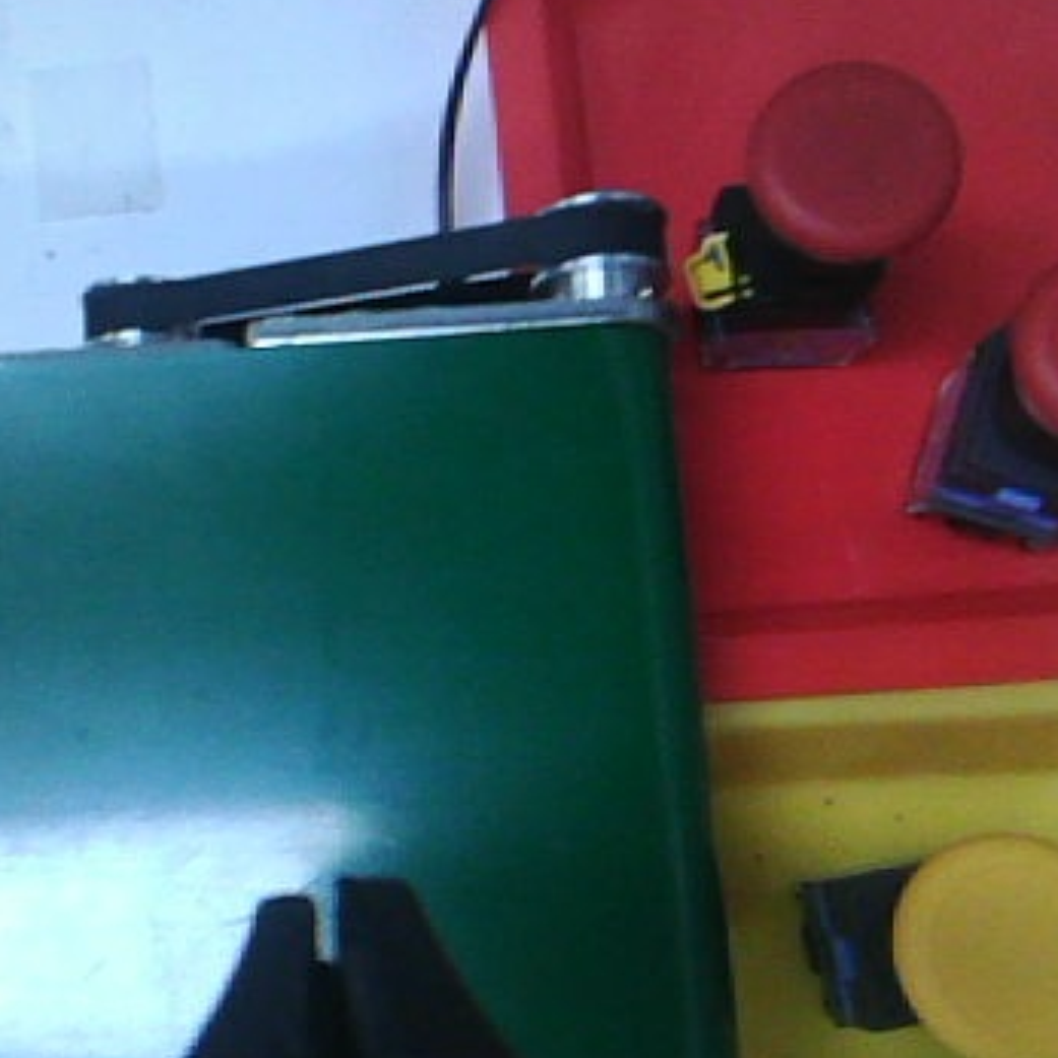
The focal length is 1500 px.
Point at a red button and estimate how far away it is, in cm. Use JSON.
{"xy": [858, 147], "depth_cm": 27.4}
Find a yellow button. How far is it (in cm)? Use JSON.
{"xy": [1013, 940], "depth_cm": 24.4}
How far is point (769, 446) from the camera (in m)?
0.340
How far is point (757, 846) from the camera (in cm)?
32.2
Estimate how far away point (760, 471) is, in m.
0.339
